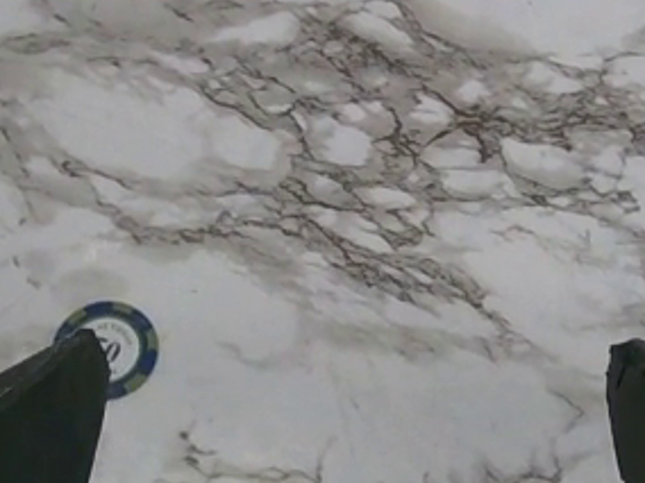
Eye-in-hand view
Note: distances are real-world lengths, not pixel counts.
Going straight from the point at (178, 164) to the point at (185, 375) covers 9.5 centimeters.
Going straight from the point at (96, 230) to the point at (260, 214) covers 6.7 centimeters.
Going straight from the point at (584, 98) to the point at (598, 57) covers 2.7 centimeters.
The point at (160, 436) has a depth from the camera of 34.0 centimeters.
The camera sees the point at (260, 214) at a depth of 38.4 centimeters.
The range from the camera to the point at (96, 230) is 37.5 centimeters.
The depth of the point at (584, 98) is 42.2 centimeters.
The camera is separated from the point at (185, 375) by 35.1 centimeters.
